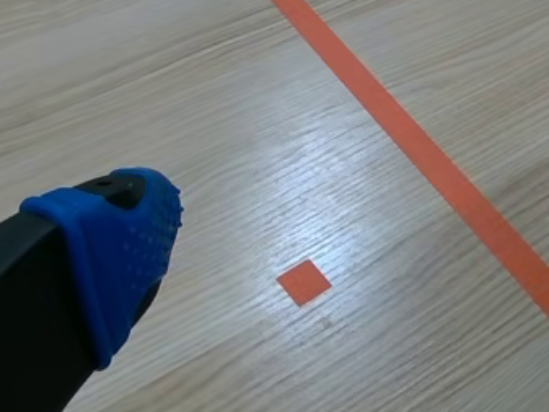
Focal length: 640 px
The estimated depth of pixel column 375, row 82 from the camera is 40cm.
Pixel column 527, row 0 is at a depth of 43cm.
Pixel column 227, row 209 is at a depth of 35cm.
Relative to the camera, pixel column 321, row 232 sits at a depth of 34cm.
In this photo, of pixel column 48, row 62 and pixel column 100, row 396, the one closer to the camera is pixel column 100, row 396.
